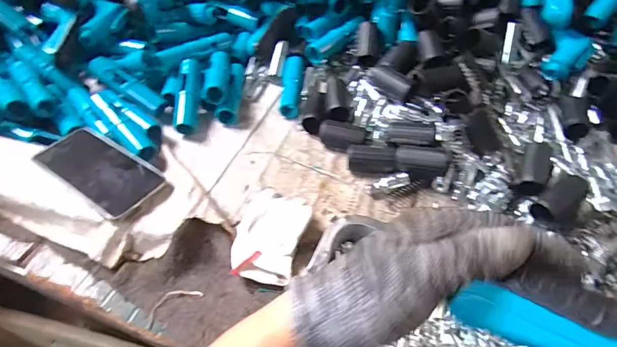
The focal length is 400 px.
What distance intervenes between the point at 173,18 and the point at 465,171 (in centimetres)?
52.2

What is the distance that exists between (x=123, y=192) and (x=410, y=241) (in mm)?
346

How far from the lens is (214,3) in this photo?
68.2cm

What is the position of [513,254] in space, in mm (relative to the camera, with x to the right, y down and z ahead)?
(96, 38, 190)

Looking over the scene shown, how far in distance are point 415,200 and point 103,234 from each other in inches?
14.24

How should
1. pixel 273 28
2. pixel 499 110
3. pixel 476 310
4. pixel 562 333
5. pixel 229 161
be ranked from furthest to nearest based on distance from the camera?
pixel 273 28 > pixel 499 110 > pixel 229 161 > pixel 476 310 > pixel 562 333

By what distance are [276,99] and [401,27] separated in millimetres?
226

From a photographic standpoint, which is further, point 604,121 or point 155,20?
point 155,20

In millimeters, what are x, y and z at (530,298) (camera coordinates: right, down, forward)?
(104, 59, 190)

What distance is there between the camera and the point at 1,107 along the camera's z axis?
529 mm

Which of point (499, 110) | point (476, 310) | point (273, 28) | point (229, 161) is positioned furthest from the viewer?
point (273, 28)

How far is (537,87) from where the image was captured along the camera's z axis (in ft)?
1.981

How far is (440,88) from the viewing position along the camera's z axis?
588mm

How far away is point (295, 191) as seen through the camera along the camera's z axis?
0.514 meters

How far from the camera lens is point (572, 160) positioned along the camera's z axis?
546 mm

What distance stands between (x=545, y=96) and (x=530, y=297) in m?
0.521

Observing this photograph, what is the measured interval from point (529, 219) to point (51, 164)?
56.2 cm

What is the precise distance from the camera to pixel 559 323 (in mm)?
184

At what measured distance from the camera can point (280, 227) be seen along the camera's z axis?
0.451 metres

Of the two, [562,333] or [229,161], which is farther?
[229,161]

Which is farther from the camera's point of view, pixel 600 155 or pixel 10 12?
pixel 10 12

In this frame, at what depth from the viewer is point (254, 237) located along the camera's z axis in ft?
1.443

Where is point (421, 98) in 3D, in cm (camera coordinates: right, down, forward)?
(16.4, -10.8, 58.7)
